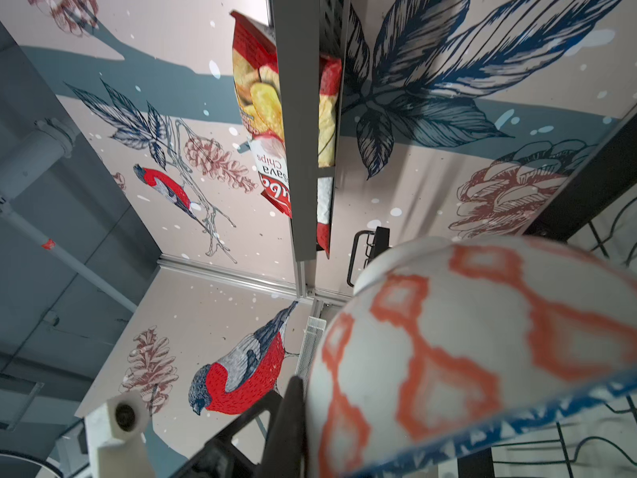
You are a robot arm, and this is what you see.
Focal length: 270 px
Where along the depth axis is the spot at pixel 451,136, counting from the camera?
Approximately 42.0 centimeters.

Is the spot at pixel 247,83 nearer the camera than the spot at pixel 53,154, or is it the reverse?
I'd say the spot at pixel 247,83.

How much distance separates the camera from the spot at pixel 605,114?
Somewhere near 34.4 centimeters.

